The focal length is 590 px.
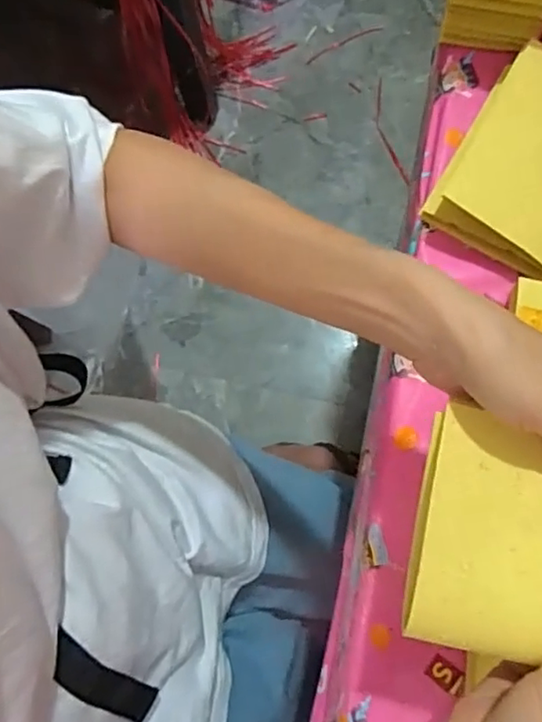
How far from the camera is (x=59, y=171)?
29.3 cm

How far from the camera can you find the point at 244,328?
1245 millimetres

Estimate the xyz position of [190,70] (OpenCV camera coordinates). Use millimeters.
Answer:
(-151, -562, 1113)

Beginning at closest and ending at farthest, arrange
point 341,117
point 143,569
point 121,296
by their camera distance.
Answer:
1. point 143,569
2. point 121,296
3. point 341,117

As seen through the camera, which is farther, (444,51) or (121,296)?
(121,296)

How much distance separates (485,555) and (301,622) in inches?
18.07

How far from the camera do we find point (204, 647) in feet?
1.736

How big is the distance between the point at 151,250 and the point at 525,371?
0.714 feet

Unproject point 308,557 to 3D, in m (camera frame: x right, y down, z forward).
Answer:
(0.041, 0.199, 0.620)

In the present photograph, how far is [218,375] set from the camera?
122.6 centimetres

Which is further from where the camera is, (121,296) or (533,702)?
(121,296)

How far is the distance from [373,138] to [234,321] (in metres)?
0.517

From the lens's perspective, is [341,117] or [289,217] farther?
[341,117]

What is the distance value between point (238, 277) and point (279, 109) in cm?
111.9

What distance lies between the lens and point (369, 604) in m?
0.394

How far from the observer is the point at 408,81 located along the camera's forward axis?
4.156 ft

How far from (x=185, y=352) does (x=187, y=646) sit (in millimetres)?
766

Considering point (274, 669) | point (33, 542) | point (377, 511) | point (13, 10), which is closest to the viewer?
point (33, 542)

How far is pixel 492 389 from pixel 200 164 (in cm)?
19.5

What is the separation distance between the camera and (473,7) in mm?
430

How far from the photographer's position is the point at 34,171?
0.933ft

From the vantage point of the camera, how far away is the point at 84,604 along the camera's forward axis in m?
0.421

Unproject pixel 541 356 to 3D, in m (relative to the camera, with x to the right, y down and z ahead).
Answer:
(0.120, -0.002, 0.249)
